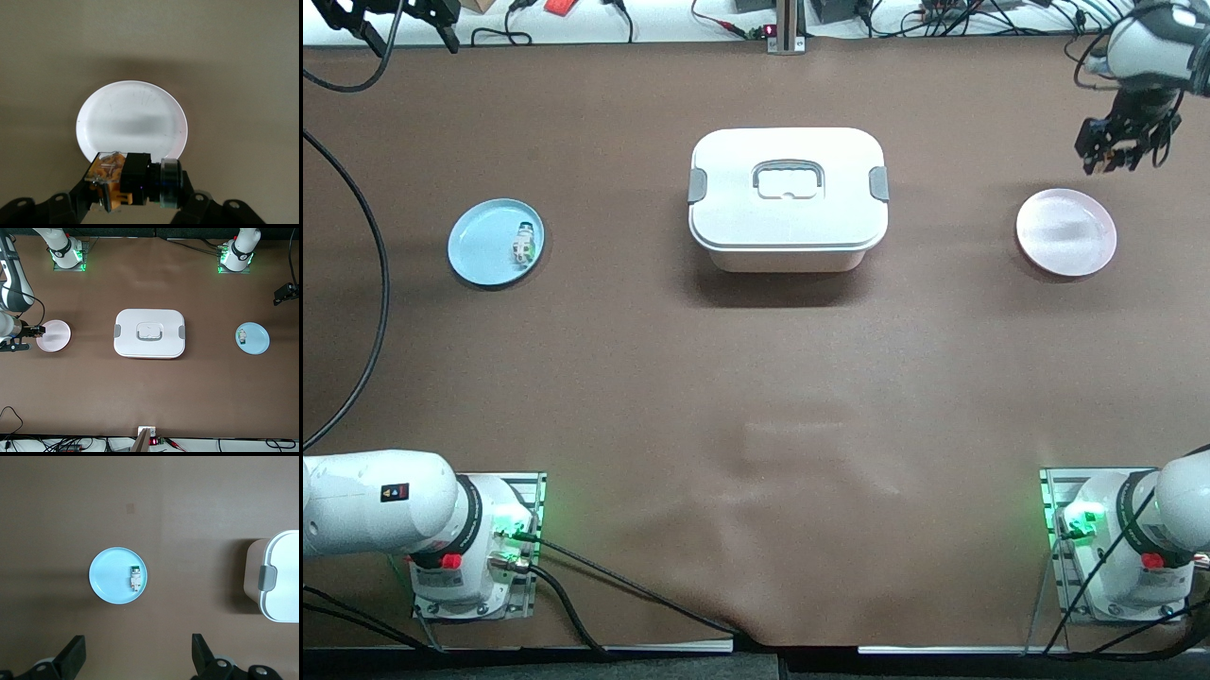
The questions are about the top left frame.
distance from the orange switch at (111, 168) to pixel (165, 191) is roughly 4 centimetres
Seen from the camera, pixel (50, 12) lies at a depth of 25 centimetres.
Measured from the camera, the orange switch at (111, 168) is 13 centimetres away.
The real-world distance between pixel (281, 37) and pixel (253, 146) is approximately 19 centimetres.
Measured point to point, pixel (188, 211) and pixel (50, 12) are 29 centimetres apart.
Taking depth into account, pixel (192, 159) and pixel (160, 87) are 16 centimetres apart.
